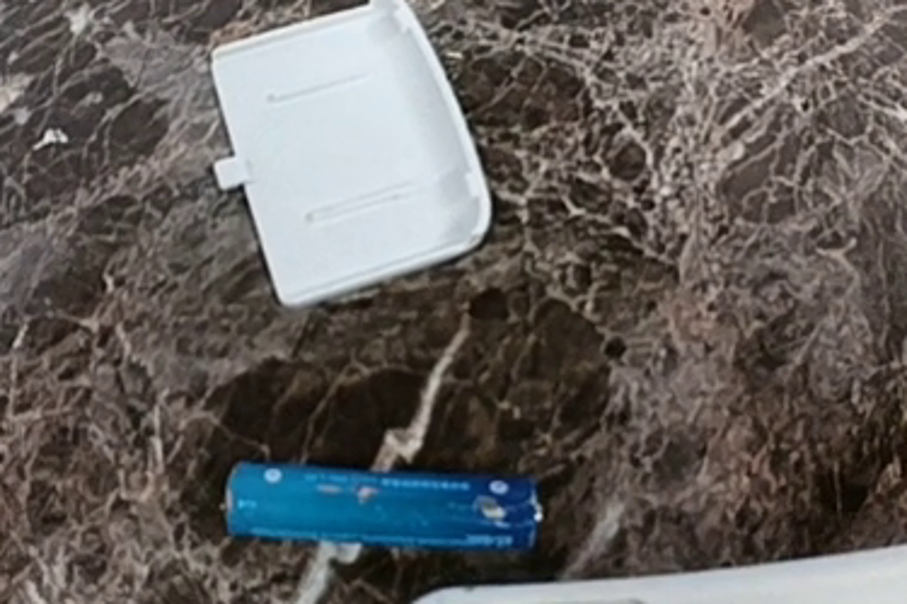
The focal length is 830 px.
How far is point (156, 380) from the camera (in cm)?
12.0
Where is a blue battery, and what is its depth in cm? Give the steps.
Location: (298, 503)
Edges: (227, 499), (541, 517)
Apparent size = sqrt((541 - 227)**2 + (517 - 499)**2) = 315 px
Physical size ~ 4.3 cm
Depth = focal length * physical size / apparent size = 830 * 4.3 / 315 = 11.3 cm
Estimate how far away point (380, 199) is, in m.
0.129
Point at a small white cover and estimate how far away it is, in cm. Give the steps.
Location: (351, 160)
Edges: (246, 187), (456, 106)
Apparent size = sqrt((456 - 246)**2 + (187 - 106)**2) = 225 px
Physical size ~ 3.6 cm
Depth = focal length * physical size / apparent size = 830 * 3.6 / 225 = 13.3 cm
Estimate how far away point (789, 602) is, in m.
0.102
